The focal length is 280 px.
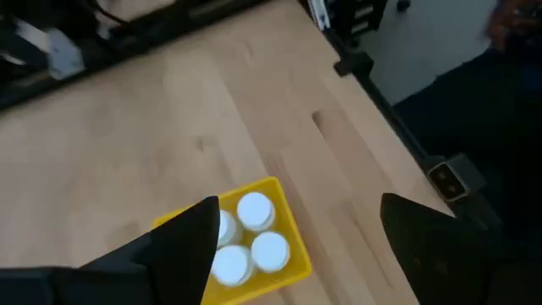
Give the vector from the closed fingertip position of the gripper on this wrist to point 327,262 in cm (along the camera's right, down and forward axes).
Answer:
(5.5, 11.0, 22.1)

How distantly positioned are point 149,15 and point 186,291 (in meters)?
0.567

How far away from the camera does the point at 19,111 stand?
490 mm

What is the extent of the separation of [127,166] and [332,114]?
32.1 cm

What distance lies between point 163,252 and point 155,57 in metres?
0.520

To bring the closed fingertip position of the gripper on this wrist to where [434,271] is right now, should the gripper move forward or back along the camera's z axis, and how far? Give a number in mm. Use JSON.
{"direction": "back", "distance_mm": 34}

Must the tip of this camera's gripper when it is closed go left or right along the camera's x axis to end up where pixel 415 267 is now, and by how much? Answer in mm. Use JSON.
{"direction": "right", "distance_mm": 34}

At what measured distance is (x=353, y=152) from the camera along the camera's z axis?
1.255 ft

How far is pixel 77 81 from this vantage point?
19.74 inches

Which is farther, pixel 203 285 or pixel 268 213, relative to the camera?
pixel 268 213

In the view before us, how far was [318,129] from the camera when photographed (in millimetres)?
403

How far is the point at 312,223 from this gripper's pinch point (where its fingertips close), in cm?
25.4

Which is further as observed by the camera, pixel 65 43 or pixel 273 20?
pixel 273 20

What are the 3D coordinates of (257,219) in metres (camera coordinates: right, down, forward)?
(-0.017, 0.067, 0.286)

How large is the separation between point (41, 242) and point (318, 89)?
461mm

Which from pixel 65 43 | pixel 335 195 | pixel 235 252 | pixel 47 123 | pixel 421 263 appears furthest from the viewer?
pixel 47 123

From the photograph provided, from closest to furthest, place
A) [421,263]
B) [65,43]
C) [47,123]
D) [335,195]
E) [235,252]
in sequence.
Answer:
[421,263]
[235,252]
[335,195]
[65,43]
[47,123]

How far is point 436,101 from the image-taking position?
521 millimetres

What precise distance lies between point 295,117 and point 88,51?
1.187 feet

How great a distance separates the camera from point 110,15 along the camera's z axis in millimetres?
456

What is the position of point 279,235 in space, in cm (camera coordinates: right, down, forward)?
(0.7, 8.2, 27.8)

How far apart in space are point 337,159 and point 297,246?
13.4 cm

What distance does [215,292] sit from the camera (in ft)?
1.075

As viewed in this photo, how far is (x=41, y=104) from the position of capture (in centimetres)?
49.0

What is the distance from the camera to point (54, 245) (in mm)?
378

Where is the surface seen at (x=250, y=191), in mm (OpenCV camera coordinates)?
(-28, 45, 341)

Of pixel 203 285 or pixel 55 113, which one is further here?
pixel 55 113
